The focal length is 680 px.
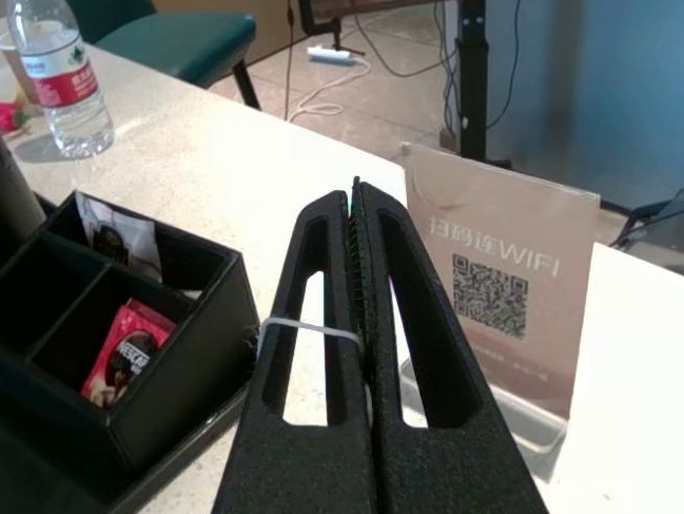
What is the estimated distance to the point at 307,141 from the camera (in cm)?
67.5

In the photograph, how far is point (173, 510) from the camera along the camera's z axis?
15.11 inches

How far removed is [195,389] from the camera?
40.6cm

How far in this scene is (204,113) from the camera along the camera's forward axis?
0.756m

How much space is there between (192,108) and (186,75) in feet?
2.490

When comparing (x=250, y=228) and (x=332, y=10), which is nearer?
(x=250, y=228)

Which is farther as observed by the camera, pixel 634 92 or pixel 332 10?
pixel 634 92

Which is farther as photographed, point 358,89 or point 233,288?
point 358,89

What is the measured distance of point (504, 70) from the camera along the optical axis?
5.616 feet

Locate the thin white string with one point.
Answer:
(309, 330)

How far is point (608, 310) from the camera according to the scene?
0.457 meters

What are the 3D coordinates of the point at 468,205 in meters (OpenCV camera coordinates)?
(0.063, -0.026, 0.345)

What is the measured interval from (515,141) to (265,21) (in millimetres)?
1415

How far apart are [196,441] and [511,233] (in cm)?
21.7

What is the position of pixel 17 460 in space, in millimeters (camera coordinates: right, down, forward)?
(-205, 129, 420)

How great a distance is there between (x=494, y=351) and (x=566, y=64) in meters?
1.361

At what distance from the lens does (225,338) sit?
1.360 ft

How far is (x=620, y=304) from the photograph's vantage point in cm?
45.9
